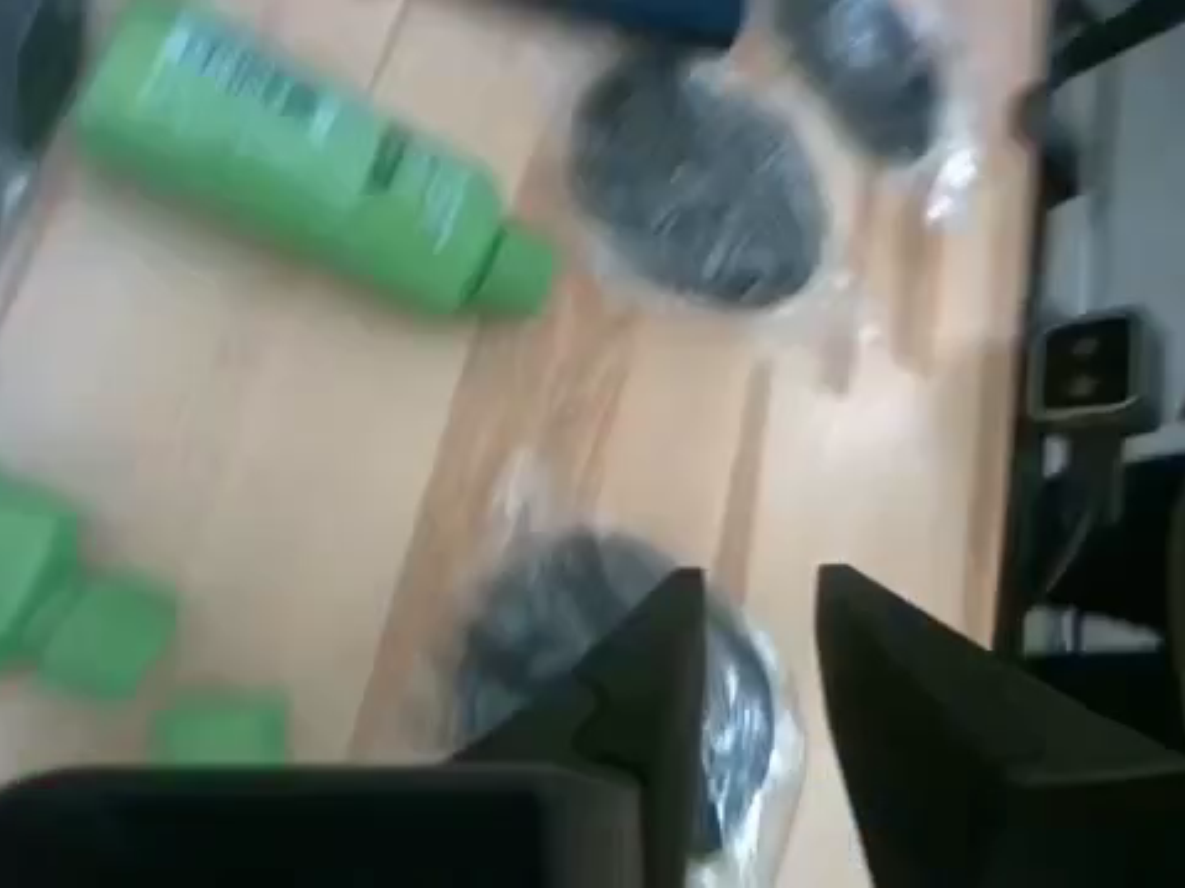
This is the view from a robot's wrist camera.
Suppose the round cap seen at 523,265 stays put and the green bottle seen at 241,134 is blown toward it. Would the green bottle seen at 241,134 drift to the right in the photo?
yes
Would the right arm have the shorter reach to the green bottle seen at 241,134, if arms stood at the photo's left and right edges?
no
